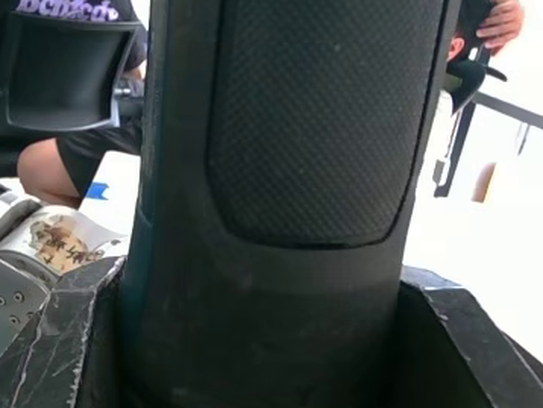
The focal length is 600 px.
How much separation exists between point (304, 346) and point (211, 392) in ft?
0.042

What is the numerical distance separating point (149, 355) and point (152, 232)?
17mm

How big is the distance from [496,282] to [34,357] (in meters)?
0.531

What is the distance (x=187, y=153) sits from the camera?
65 mm

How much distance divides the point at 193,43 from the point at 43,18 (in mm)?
1395

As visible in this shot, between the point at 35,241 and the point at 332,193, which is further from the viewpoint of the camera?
the point at 35,241

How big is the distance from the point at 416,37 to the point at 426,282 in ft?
0.112

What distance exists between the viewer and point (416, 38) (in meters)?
0.065

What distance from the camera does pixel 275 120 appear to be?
63mm

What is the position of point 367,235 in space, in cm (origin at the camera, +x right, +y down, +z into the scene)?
(1.1, 0.4, 6.9)

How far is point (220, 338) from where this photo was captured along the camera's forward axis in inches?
2.76

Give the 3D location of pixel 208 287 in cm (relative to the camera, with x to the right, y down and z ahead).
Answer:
(-0.7, 1.0, 6.8)

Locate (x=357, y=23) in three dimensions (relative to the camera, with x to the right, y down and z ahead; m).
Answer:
(0.009, -0.018, 0.062)

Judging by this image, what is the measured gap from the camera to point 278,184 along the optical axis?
64mm

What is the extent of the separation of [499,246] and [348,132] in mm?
607

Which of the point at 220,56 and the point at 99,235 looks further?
the point at 99,235

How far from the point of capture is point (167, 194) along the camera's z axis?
0.067 m

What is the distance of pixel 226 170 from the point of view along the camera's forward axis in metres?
0.064

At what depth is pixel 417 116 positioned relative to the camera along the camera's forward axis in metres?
0.068

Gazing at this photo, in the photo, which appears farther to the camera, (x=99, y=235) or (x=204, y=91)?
(x=99, y=235)

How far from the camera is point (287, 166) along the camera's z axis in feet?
0.210
